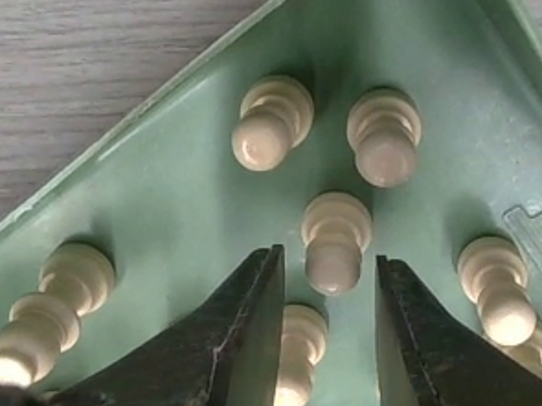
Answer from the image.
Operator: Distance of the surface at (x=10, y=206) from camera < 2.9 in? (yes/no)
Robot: no
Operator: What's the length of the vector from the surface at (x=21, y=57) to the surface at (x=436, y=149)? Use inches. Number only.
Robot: 3.7
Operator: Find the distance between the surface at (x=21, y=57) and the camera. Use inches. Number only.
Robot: 6.5
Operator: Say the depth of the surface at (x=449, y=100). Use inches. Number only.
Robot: 6.1
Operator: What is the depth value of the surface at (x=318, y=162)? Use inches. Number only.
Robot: 6.5
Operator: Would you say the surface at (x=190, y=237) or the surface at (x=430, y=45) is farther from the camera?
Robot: surface at (x=190, y=237)
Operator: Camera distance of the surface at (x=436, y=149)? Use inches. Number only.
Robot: 6.3
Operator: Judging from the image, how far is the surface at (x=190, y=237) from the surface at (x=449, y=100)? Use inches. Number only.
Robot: 2.7
